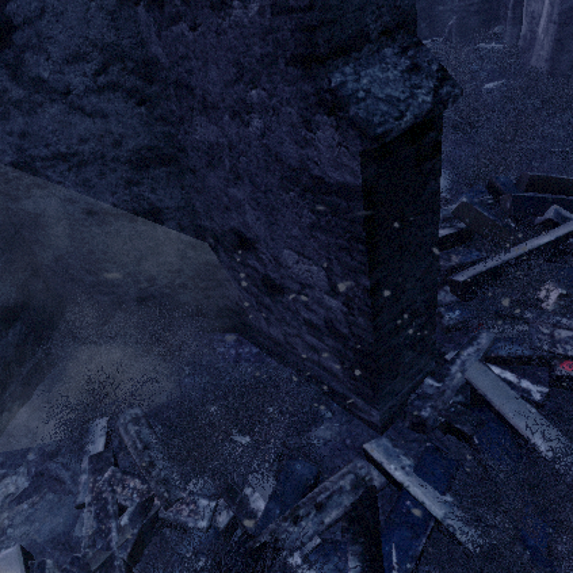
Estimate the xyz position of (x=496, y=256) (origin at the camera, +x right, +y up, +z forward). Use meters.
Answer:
(1.81, 0.26, 4.10)

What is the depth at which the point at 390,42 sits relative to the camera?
211 cm

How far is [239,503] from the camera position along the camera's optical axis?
103 inches

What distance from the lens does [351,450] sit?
10.1 feet

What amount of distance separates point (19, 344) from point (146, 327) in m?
1.19

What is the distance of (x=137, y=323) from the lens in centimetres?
418

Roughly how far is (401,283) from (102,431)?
253 cm

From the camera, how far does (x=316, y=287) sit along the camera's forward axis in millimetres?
2793

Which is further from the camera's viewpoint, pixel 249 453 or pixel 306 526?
pixel 249 453

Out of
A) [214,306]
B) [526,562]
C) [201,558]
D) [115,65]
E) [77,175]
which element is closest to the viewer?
[526,562]

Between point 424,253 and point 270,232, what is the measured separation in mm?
940

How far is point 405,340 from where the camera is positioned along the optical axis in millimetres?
2899

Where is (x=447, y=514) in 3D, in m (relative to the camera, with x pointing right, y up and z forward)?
(0.89, -1.29, 2.56)

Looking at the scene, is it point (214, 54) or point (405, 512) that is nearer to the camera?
point (214, 54)

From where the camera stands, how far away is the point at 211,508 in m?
2.68

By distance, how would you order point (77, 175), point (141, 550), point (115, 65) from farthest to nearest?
point (77, 175) > point (115, 65) > point (141, 550)

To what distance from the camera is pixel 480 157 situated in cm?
597

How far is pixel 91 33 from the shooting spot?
275 centimetres

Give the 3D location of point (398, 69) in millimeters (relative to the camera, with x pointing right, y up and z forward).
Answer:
(496, 986, 2076)

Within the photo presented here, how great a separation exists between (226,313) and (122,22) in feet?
8.16

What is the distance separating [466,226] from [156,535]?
3823 mm

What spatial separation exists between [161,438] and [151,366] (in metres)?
0.79

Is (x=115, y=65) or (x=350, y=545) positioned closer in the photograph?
(x=350, y=545)
